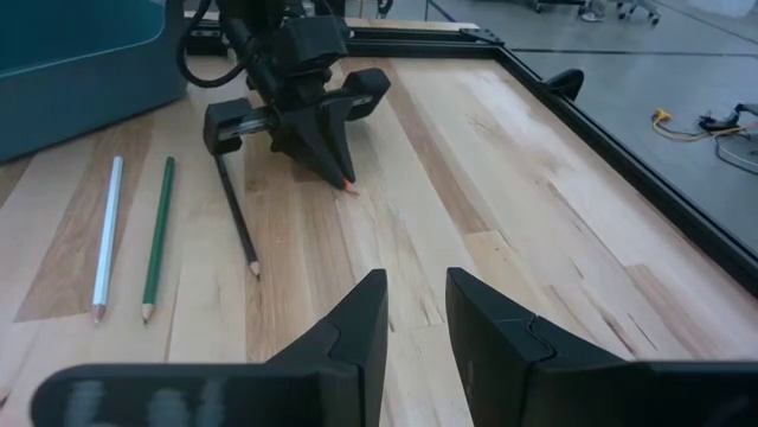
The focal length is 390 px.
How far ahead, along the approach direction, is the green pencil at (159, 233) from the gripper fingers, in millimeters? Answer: Still 172 millimeters.
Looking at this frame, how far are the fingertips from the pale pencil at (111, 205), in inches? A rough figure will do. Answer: 12 inches away.
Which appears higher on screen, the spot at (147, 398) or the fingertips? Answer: In the shot, the fingertips appear higher than the spot at (147, 398).
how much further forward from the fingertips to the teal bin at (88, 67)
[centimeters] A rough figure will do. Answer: 26 centimeters ahead.
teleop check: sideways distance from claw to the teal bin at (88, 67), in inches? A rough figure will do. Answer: Around 10 inches left.
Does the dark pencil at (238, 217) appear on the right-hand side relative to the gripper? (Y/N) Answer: N
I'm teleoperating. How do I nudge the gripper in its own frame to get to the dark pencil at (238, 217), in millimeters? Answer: Using the gripper's own axes, the move from the fingertips to the dark pencil at (238, 217) is 126 millimeters left, 56 millimeters down and 196 millimeters forward.
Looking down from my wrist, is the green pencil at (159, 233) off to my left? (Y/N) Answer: Y
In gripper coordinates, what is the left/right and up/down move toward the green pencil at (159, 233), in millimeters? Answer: The gripper should go 179 millimeters left and 59 millimeters down.
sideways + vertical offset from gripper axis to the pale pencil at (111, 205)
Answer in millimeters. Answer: The alignment correction needed for the pale pencil at (111, 205) in the tool frame is 226 millimeters left and 44 millimeters down.
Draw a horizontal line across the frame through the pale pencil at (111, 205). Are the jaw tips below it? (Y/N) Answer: Y.
